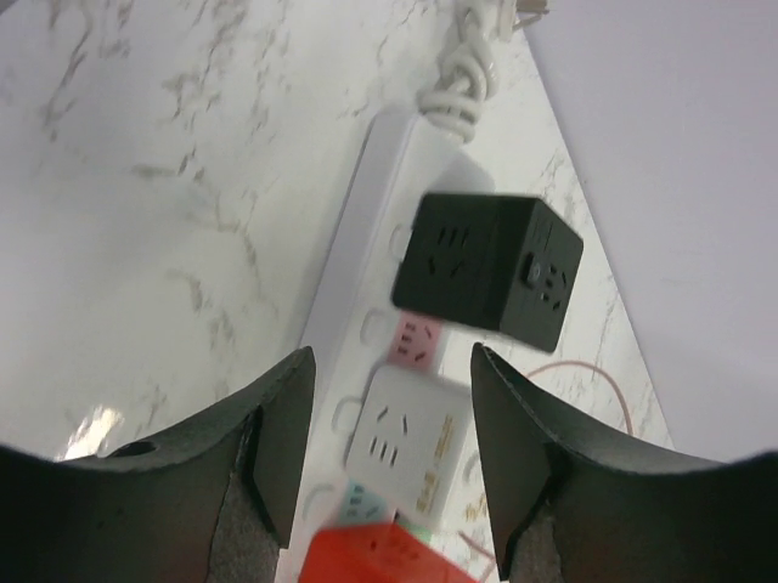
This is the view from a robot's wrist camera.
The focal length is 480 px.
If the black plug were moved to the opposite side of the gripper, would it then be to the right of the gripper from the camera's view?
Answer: No
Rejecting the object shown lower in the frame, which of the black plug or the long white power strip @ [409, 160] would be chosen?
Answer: The long white power strip
